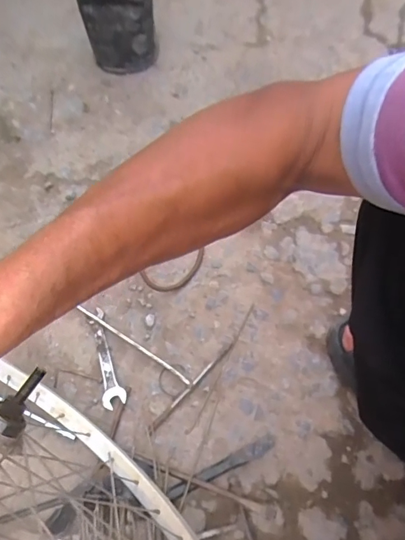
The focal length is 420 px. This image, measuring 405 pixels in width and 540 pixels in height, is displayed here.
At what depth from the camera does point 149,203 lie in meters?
0.23

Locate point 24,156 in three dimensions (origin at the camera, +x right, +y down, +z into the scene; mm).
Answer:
(-344, -219, 795)

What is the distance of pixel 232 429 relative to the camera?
23.75 inches

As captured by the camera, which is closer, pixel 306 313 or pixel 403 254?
pixel 403 254

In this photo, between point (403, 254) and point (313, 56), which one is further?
point (313, 56)

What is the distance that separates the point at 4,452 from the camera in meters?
0.30

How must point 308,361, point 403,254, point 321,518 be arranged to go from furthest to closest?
point 308,361, point 321,518, point 403,254

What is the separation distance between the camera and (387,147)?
22.3cm

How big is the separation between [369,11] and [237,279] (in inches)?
28.06

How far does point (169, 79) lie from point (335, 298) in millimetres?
563

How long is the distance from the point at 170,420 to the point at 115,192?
1.504ft

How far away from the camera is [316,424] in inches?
24.11

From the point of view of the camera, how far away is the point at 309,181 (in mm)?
289

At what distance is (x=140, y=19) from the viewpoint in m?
0.81

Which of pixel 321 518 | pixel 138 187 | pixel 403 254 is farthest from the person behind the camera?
pixel 321 518

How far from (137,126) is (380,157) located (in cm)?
68.6

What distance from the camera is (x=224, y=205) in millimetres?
264

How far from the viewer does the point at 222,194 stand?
0.840 feet

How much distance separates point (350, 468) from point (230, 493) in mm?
173

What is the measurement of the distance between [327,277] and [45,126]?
2.013ft

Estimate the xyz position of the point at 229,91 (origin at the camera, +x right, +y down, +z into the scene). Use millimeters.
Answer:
(55, -369, 885)

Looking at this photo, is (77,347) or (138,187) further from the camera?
(77,347)

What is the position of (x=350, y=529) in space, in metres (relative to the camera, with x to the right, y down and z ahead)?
(0.191, 0.337, 0.558)
